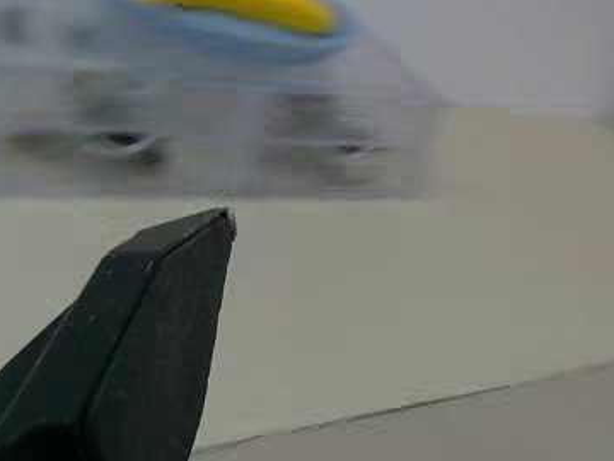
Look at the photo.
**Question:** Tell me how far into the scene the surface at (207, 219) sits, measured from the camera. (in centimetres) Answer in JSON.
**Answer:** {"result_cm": 9.7}

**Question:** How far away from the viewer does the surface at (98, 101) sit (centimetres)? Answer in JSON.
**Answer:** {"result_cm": 41.1}

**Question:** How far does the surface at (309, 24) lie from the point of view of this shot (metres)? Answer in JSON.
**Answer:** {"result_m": 0.517}

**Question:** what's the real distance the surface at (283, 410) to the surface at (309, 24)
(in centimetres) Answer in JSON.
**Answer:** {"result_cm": 30.8}

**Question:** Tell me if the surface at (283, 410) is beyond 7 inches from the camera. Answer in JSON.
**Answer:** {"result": true}

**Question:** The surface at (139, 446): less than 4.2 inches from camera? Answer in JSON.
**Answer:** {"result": true}

